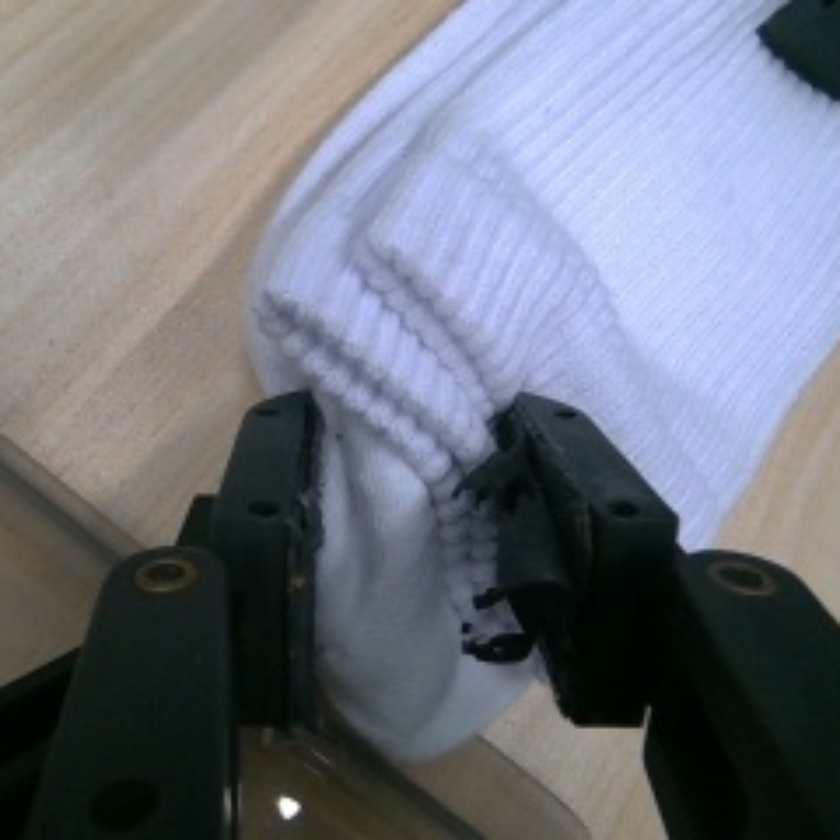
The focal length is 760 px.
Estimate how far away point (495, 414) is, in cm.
9.5
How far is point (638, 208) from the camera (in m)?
0.124
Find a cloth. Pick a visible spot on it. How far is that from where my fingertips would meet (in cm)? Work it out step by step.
Where the fingertips would meet: at (410, 470), depth ~ 11.4 cm
Cloth: at (596, 218), depth ~ 12.0 cm
Forward = object depth - fingertip depth = 12.0 - 11.4 = 0.6 cm
Right of the fingertips ~ 3.0 cm
Down from the fingertips ~ -3.9 cm
Total distance = sqrt(forward**2 + right**2 + down**2) = sqrt(0.6**2 + 3.0**2 + (-3.9)**2) = 5.0 cm
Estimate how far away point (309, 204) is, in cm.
10.9
